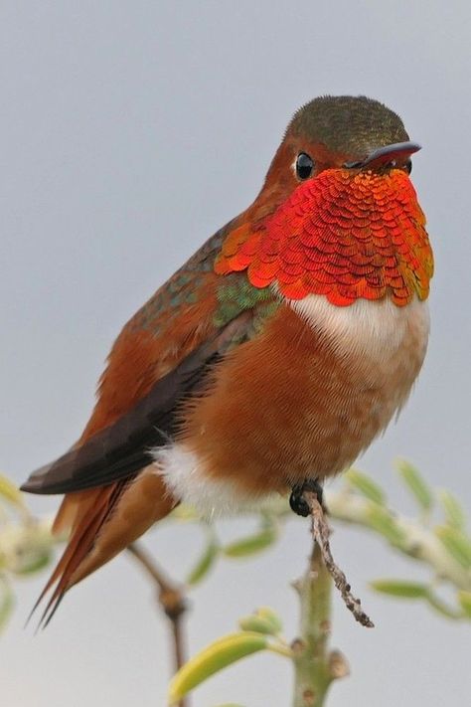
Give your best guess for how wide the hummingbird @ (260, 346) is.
Around 1.3 inches.
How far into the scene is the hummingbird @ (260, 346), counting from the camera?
Around 8.2 inches.
